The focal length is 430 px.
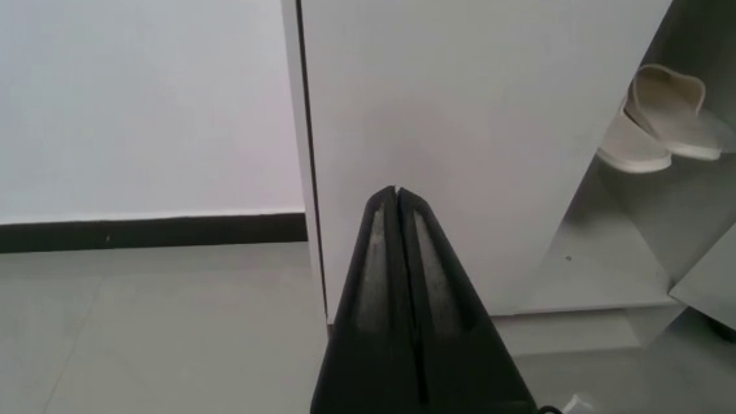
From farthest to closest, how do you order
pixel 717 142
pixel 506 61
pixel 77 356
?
pixel 77 356
pixel 717 142
pixel 506 61

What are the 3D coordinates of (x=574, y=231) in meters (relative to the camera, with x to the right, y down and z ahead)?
(0.319, 0.039, 0.665)

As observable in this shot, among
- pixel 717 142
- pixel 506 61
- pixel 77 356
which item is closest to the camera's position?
pixel 506 61

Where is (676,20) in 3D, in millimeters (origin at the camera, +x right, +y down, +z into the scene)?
(411, -249, 581)

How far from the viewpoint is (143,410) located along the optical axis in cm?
59.1

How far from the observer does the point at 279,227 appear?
779mm

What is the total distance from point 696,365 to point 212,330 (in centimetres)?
77.2

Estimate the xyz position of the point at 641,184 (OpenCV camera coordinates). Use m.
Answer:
(0.420, -0.033, 0.660)

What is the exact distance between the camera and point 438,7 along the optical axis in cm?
27.1

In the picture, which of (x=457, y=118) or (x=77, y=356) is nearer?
(x=457, y=118)

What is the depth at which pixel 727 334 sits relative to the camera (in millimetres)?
704

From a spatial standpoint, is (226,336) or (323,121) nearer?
(323,121)

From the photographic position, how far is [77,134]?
0.630 m

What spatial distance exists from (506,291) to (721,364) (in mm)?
456

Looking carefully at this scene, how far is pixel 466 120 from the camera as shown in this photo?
0.331m

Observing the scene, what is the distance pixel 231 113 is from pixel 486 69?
0.428m

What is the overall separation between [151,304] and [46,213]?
0.800 feet

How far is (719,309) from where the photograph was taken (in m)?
0.540

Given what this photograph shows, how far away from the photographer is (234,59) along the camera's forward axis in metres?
0.570

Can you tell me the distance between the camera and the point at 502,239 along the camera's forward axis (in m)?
0.436

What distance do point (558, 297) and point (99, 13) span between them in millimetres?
690

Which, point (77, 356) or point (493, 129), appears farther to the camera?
point (77, 356)

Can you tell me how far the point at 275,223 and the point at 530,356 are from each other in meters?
0.478
